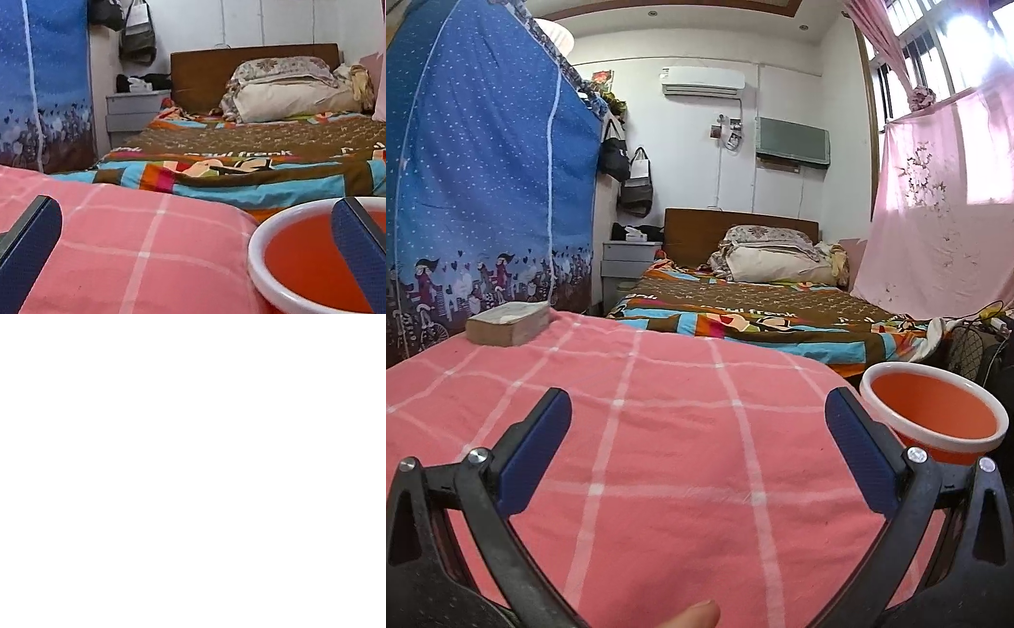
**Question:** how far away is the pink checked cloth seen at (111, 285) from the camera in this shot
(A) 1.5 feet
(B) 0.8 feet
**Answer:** B

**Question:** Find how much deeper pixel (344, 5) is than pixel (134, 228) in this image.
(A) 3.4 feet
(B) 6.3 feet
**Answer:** B

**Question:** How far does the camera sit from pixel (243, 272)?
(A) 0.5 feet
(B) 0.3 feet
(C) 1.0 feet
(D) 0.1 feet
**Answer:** C

